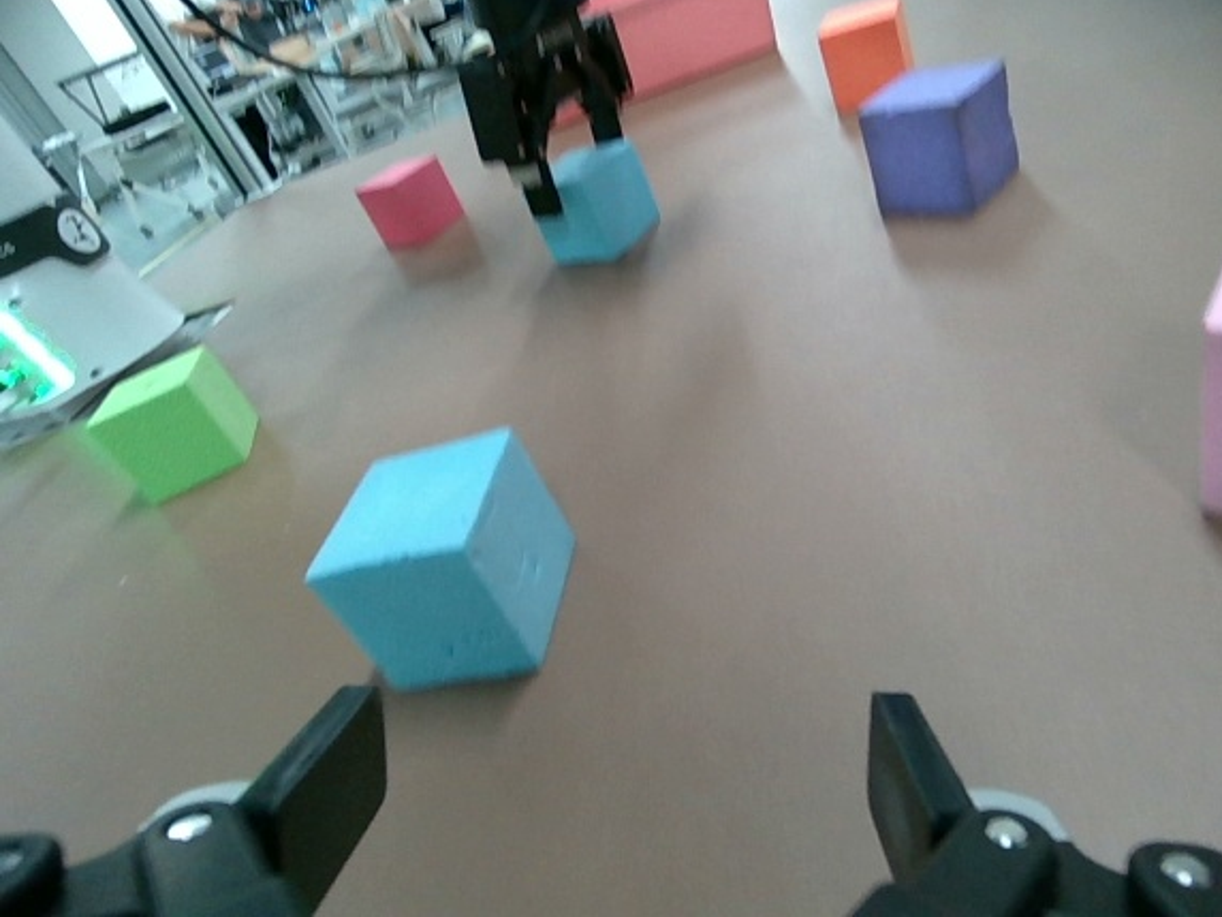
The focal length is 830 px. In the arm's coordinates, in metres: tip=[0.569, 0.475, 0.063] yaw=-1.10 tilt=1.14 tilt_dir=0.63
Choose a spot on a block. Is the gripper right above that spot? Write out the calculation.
Block: pixel (443, 558)
Where the gripper would land: (738, 874)
Error right in the image ≈ -0.071 m
Error up in the image ≈ 0.082 m
Image right, in the arm's axes = (cos(yaw), sin(yaw)) = (cos(-1.10), sin(-1.10)) = (0.454, -0.891)
Image up, in the arm's axes = (-sin(yaw), cos(yaw)) = (0.891, 0.454)
Move = error right × image right + error up × image up = -0.071 × (0.454, -0.891) + 0.082 × (0.891, 0.454) = (0.041, 0.100) m
New position = tip + move = (0.569, 0.475) + (0.041, 0.100) = (0.610, 0.575) m
Distance to move = √(0.041² + 0.100²) = 0.108 m
Lined up (within 0.02 m)? 0.108 ≥ 0.02, so no
